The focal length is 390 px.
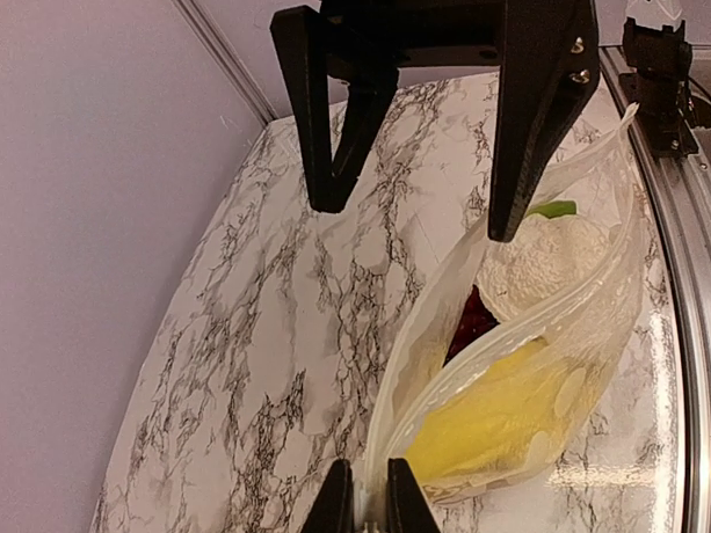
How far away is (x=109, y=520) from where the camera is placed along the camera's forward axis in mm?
413

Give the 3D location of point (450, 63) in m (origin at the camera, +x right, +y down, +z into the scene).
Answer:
(0.039, -0.085, 0.146)

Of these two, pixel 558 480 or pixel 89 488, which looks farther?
pixel 89 488

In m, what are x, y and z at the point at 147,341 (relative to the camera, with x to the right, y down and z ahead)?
(-0.354, 0.126, 0.595)

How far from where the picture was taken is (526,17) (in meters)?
0.079

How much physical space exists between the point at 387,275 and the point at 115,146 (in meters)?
0.499

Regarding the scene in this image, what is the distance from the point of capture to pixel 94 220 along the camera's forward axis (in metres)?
0.523

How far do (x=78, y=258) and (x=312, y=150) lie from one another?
54.8 cm

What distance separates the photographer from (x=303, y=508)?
0.334 m

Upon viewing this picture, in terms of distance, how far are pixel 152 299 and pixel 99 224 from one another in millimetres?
159

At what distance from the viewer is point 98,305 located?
0.522 metres

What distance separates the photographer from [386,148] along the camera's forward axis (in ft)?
1.965

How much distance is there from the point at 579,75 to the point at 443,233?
351 millimetres

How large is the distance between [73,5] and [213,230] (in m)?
0.500

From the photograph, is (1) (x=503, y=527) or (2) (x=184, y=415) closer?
(1) (x=503, y=527)

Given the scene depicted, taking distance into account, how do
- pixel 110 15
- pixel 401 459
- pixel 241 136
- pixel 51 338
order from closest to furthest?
pixel 401 459 → pixel 51 338 → pixel 110 15 → pixel 241 136

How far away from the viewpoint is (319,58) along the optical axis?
12.5 centimetres

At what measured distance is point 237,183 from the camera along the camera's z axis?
0.748 metres

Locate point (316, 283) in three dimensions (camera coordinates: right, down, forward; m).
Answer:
(-0.050, 0.021, 0.498)

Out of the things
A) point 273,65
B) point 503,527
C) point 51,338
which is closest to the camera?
point 503,527

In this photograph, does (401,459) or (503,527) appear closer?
(401,459)

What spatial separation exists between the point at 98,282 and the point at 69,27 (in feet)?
1.424

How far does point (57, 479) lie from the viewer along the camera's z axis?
1.344 ft
